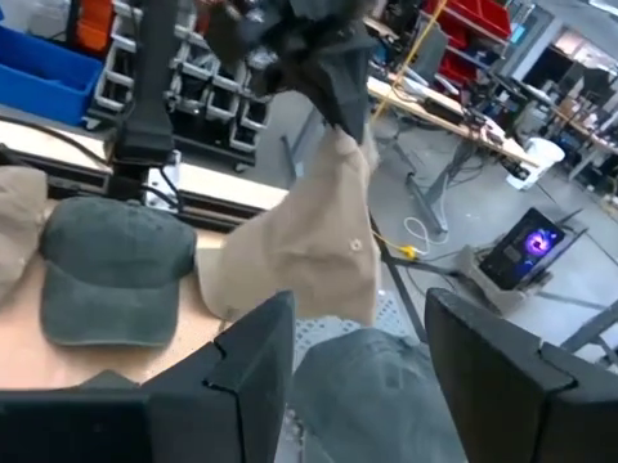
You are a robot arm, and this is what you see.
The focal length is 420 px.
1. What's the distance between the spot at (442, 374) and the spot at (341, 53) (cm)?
27 cm
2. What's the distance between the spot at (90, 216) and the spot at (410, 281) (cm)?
219 cm
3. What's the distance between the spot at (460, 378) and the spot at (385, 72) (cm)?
269 cm
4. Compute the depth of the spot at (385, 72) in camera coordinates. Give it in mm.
2540 mm
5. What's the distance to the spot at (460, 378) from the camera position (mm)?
84 mm
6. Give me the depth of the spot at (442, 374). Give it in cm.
9 cm
